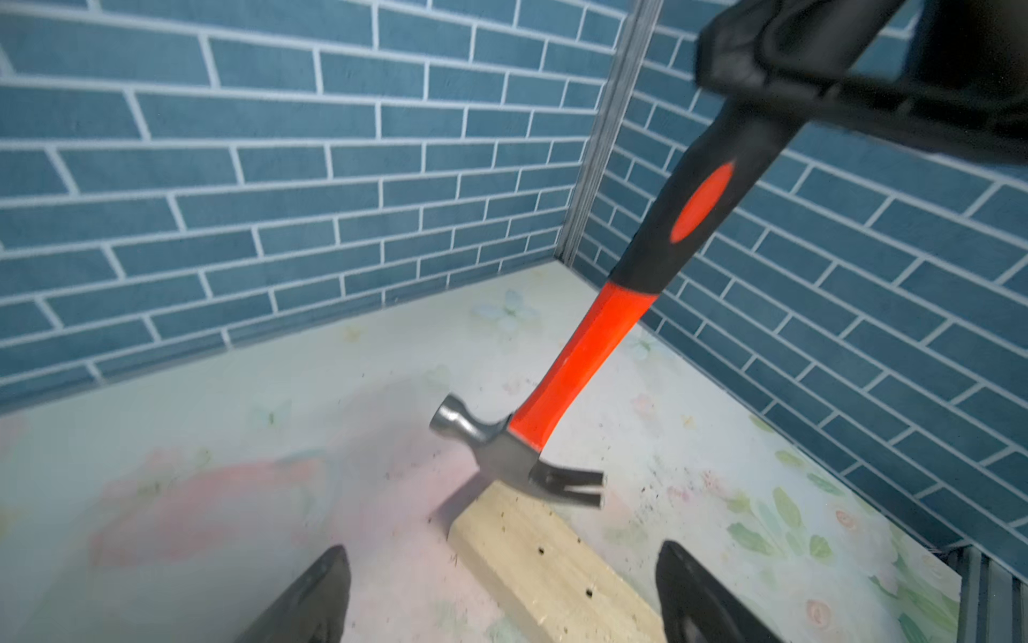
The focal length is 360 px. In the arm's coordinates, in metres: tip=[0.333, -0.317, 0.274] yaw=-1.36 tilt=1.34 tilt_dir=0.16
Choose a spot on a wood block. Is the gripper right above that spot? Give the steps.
Wood block: at (547, 579)
Going straight down, the gripper lands: below the picture
Error right in the picture ≈ 0.084 m
Error up in the picture ≈ 0.070 m
Picture right, in the arm's axes = (cos(yaw), sin(yaw)) = (cos(-1.36), sin(-1.36)) = (0.209, -0.978)
Picture up, in the arm's axes = (-sin(yaw), cos(yaw)) = (0.978, 0.209)
Move = error right × picture right + error up × picture up = 0.084 × (0.209, -0.978) + 0.070 × (0.978, 0.209) = (0.086, -0.068) m
Target = tip + move = (0.333, -0.317) + (0.086, -0.068) = (0.419, -0.385) m
Length of the move = √(0.086² + (-0.068)²) = 0.110 m
Lined up (within 0.02 m)? 0.110 ≥ 0.02, so no
